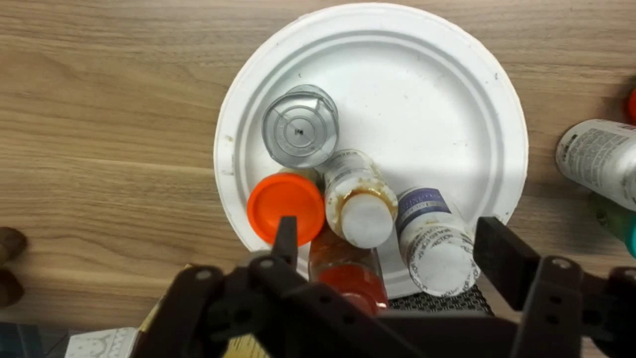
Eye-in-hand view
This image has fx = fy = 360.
The photo places the silver lid near <301, 130> at a depth of 0.206 metres.
Of the purple-labelled white bottle near <439, 258> and the surface at <584, 265>, the lower depth value goes to the purple-labelled white bottle near <439, 258>.
From the lens, the white plate near <437, 114> is about 0.261 metres away.
Judging by eye, the stained white bottle near <367, 219> is 0.188 metres from the camera.
